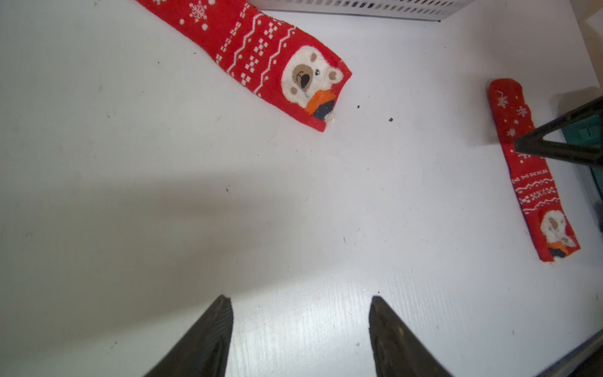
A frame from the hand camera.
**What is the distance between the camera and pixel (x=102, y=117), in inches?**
Approximately 6 inches.

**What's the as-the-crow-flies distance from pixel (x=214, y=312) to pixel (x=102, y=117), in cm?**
16 centimeters

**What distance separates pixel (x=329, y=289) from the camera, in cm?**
Somewhere near 18 centimeters.

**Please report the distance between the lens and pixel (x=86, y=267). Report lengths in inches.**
That's 5 inches.

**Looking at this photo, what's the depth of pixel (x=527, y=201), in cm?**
It's roughly 28 centimeters from the lens.

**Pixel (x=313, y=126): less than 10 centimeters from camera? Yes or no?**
No.

